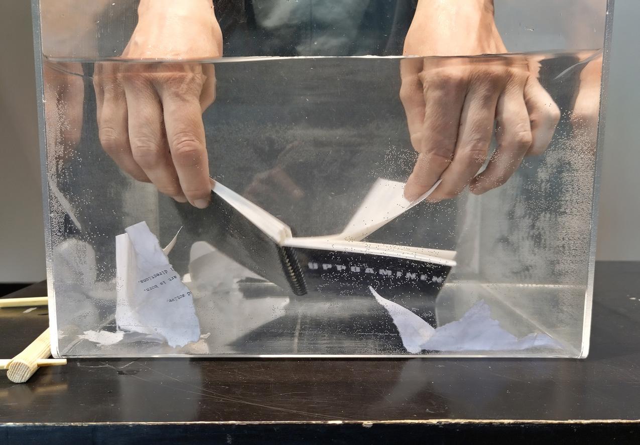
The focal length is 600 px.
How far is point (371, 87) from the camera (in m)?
0.414
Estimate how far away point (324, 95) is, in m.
0.414
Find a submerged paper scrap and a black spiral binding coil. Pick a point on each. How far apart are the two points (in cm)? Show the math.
Submerged paper scrap: at (459, 331), depth ≈ 42.9 cm
Black spiral binding coil: at (292, 270), depth ≈ 43.9 cm
Offset in the image plane ≈ 12.6 cm
Depth offset = 43.9 − 42.9 = 1.0 cm
Total distance = √(offset in the image plane² + depth offset²) = √(12.6² + 1.0²) = 12.6 cm
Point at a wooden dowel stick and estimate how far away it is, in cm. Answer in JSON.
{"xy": [29, 358], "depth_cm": 40.1}
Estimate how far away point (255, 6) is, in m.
0.451
